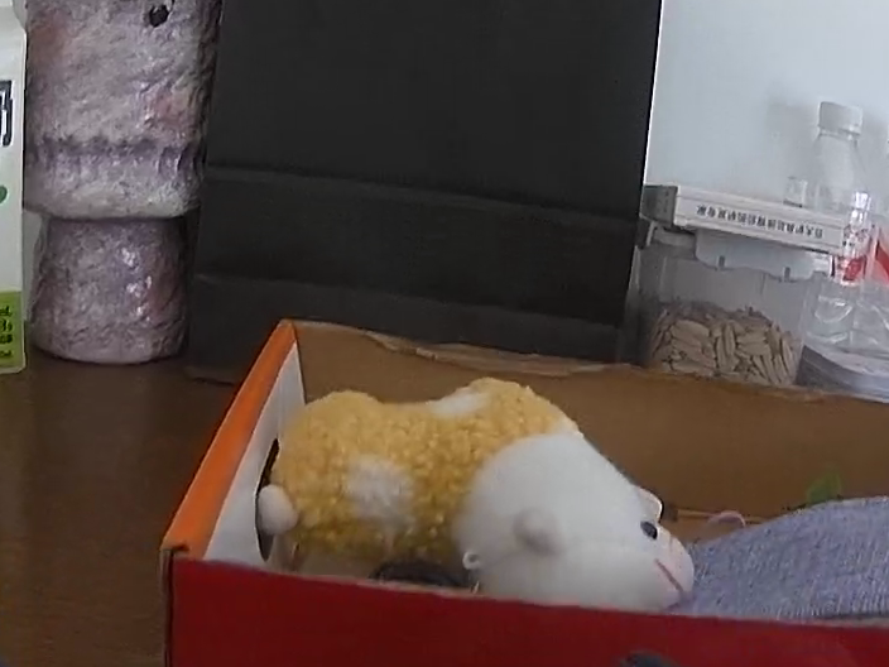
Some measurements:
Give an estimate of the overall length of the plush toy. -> 0.122m
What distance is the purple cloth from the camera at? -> 0.223m
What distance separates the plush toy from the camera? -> 0.270m
